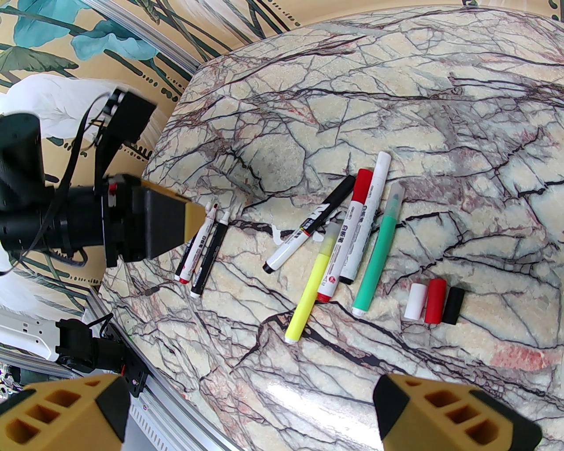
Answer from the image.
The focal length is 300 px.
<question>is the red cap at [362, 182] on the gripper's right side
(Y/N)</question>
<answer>Y</answer>
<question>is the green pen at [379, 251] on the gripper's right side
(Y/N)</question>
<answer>Y</answer>
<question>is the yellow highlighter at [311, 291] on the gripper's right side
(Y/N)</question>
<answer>Y</answer>
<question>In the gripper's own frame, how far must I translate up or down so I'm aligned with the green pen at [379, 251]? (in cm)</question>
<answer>down by 5.3 cm</answer>
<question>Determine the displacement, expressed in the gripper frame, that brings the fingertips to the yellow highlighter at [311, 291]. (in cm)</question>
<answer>right by 5.5 cm, down by 10.5 cm and forward by 17.3 cm</answer>
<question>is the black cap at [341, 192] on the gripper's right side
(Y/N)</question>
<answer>Y</answer>
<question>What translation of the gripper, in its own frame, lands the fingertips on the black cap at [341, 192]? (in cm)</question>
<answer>right by 9.2 cm, down by 2.2 cm and forward by 23.5 cm</answer>
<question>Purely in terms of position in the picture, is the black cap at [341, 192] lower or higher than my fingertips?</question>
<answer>higher</answer>
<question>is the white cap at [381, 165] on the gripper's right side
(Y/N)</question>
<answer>Y</answer>
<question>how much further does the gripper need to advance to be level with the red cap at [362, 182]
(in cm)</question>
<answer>22.3 cm</answer>
